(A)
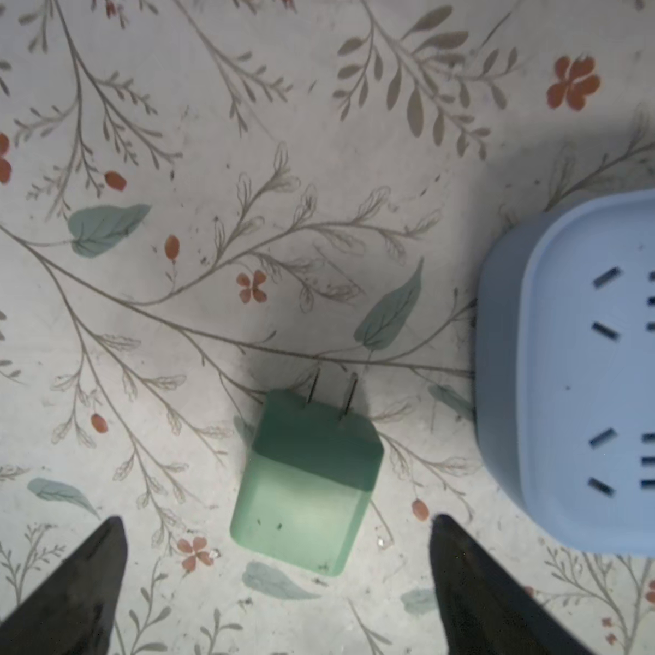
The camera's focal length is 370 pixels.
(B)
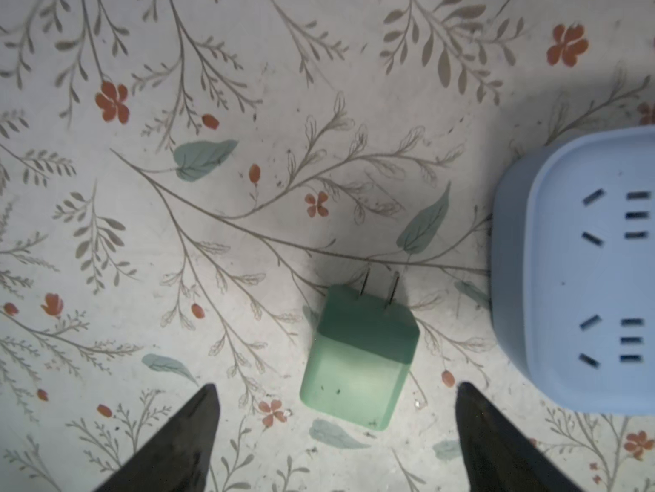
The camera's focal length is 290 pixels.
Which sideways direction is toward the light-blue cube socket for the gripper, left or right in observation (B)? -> Right.
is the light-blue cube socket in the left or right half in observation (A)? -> Right.
